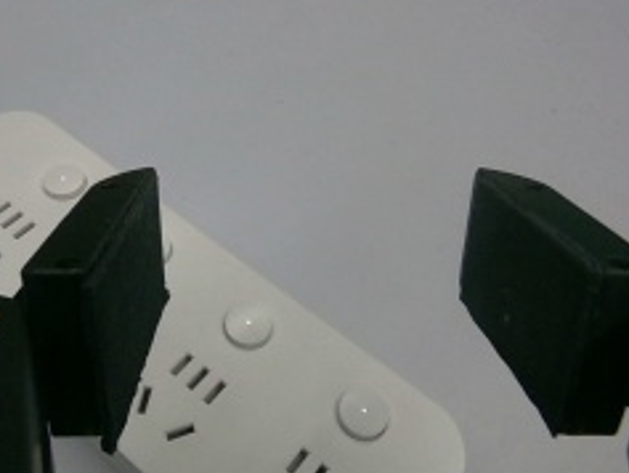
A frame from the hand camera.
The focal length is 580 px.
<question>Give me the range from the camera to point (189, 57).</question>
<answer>29.6 cm</answer>
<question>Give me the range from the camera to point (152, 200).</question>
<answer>10.1 cm</answer>
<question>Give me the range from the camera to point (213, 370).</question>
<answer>16.3 cm</answer>
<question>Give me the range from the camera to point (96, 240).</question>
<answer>8.0 cm</answer>
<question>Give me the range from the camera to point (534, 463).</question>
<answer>19.3 cm</answer>
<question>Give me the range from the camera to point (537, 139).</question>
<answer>29.1 cm</answer>
